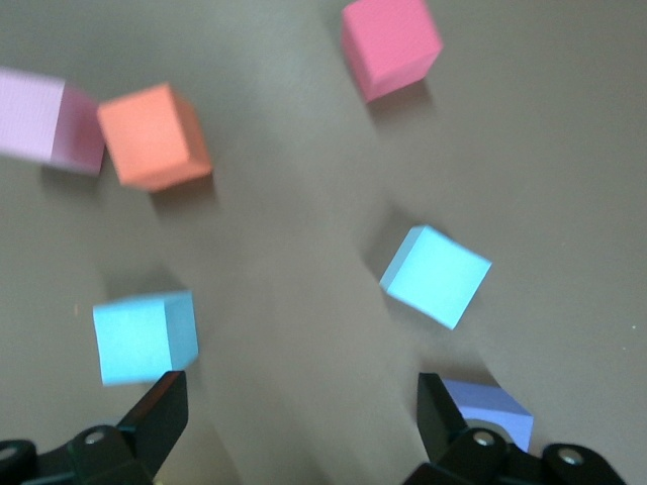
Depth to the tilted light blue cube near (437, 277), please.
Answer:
30.7 cm
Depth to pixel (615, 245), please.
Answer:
36.2 cm
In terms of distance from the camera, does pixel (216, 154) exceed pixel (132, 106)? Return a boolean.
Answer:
true
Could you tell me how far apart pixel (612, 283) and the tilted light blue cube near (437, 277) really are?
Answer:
18.9 cm
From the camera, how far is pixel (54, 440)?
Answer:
37.8 cm
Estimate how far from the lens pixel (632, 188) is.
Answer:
36.1 cm
